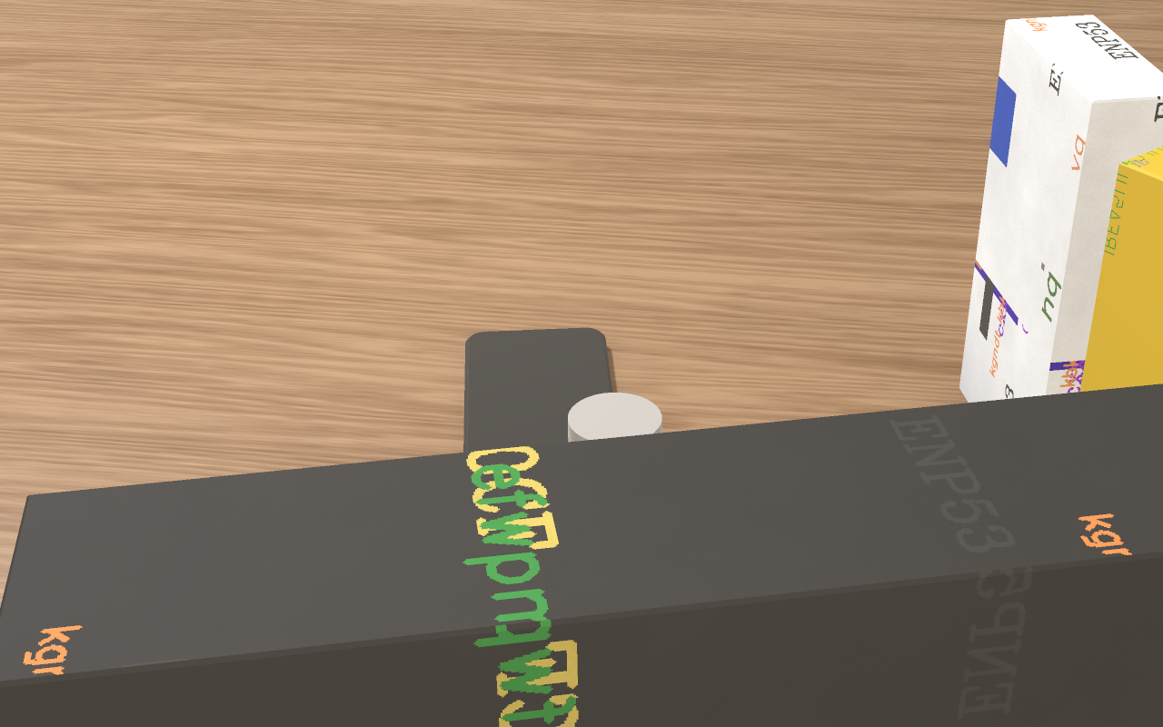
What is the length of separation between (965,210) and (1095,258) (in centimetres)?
30.2

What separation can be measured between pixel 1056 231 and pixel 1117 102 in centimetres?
6.0

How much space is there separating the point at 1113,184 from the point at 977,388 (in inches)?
5.89

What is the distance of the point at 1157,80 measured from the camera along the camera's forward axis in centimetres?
59.9

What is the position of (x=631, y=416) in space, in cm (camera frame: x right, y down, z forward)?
(1.6, 1.7, 51.0)

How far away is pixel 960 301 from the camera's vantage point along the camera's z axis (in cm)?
82.4

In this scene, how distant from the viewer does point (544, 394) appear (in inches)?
29.06

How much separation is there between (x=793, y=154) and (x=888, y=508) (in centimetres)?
68.5

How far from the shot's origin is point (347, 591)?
0.988 feet

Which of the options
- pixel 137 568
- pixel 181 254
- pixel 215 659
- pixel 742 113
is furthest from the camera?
pixel 742 113

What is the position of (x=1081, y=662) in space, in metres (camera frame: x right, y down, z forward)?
(0.099, 0.059, 0.319)

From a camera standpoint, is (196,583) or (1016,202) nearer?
(196,583)

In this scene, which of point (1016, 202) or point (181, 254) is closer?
point (1016, 202)

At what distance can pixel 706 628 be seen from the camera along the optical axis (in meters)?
0.299

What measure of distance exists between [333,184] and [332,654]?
27.33 inches

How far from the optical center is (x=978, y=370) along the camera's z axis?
724 millimetres

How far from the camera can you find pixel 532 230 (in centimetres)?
90.1

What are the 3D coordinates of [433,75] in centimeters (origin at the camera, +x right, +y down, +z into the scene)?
(-10.2, -19.8, 110.7)

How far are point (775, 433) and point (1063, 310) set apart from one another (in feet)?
1.053

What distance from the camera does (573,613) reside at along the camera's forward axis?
0.295 m

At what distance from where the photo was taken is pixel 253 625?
0.293 meters

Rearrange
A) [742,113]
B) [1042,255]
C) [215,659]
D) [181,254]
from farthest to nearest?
[742,113]
[181,254]
[1042,255]
[215,659]
